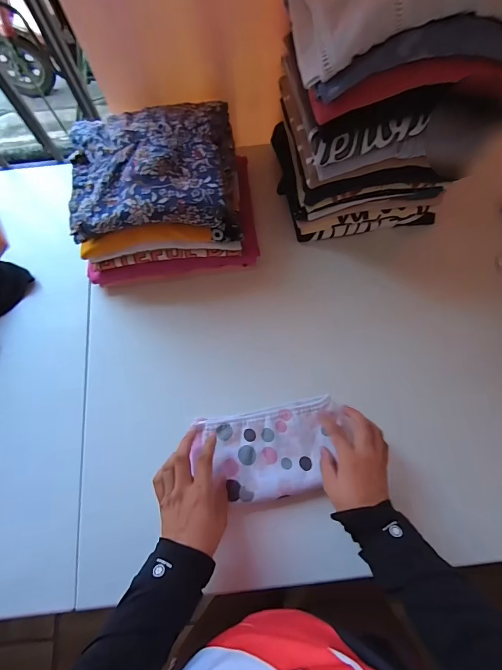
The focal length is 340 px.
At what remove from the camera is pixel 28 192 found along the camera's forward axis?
856 millimetres

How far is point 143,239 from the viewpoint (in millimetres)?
521

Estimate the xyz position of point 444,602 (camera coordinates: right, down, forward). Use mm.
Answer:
(184, 255, 328)

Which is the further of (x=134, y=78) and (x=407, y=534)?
(x=134, y=78)

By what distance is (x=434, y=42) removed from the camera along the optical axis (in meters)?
0.33

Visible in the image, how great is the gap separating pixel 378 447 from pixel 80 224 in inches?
19.84

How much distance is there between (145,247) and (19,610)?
73.7cm

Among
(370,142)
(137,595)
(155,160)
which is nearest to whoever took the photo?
(137,595)

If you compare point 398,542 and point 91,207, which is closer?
point 398,542

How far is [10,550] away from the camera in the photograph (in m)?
0.64

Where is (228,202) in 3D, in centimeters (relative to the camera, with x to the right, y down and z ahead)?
(-3.4, -19.7, 51.3)

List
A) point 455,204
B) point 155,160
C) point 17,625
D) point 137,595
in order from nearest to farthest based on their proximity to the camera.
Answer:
point 137,595, point 155,160, point 455,204, point 17,625

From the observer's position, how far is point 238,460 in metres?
0.49

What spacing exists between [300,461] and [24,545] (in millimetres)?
563

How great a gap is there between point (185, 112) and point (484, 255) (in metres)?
0.56

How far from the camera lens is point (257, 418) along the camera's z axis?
1.658ft

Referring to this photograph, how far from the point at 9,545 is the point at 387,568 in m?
0.66

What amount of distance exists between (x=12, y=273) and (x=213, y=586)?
565 mm

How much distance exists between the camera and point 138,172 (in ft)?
1.55

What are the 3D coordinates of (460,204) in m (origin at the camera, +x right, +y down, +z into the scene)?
(0.390, -0.243, 0.640)

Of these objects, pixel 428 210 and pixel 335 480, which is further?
pixel 428 210

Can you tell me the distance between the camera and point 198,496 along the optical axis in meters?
0.40

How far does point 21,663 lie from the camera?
103.9 centimetres
